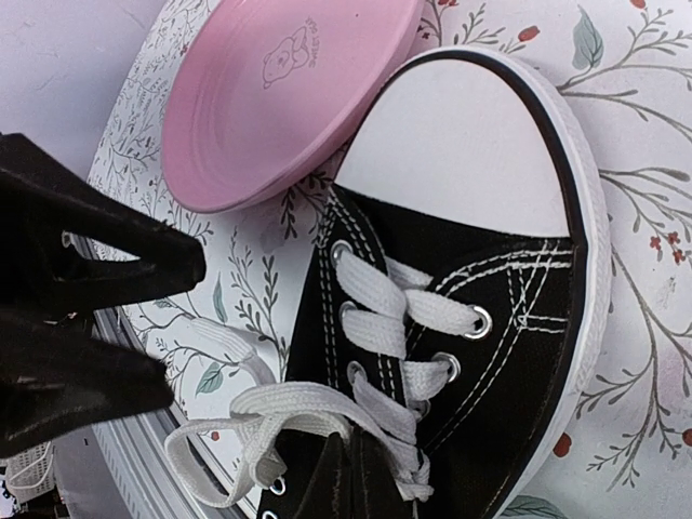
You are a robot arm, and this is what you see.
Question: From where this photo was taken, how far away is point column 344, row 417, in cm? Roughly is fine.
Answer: 9cm

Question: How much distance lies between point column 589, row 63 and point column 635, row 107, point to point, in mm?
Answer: 23mm

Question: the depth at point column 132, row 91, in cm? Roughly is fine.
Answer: 40cm

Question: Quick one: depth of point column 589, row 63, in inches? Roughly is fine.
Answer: 4in

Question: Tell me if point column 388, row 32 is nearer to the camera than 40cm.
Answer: Yep

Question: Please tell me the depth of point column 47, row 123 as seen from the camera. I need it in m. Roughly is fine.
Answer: 0.44m

